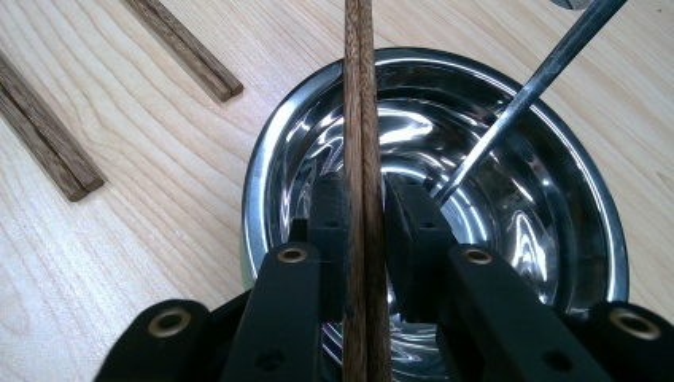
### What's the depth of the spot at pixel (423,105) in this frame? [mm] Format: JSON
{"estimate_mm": 152}

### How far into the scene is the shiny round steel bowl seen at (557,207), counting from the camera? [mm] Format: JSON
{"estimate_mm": 141}

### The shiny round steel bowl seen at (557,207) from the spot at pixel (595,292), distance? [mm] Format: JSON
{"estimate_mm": 35}

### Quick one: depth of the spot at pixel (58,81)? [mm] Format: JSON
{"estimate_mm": 164}

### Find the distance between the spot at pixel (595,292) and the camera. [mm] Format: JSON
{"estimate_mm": 122}

